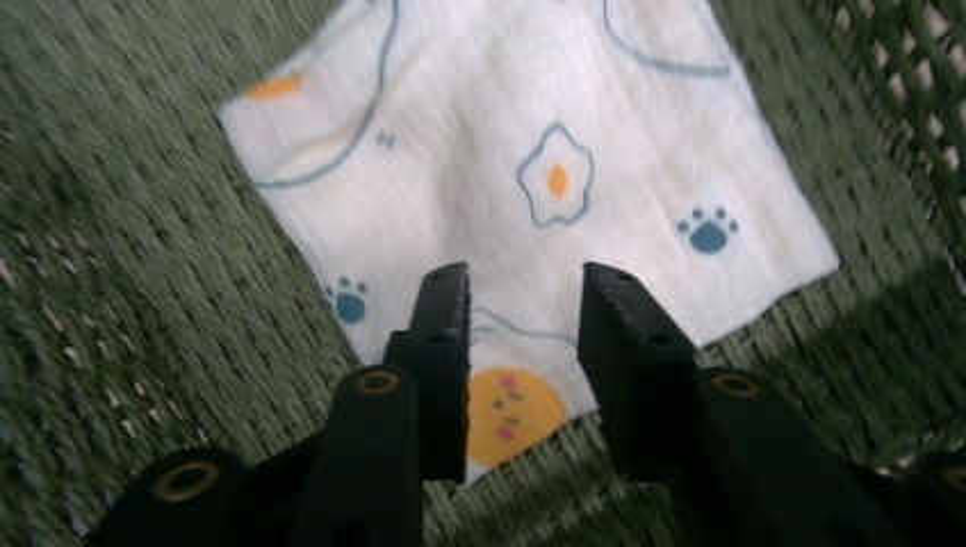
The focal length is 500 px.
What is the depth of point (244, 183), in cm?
17.4
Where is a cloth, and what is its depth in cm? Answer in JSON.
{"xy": [536, 172], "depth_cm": 16.5}
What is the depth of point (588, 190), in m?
0.167
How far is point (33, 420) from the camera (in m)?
0.128
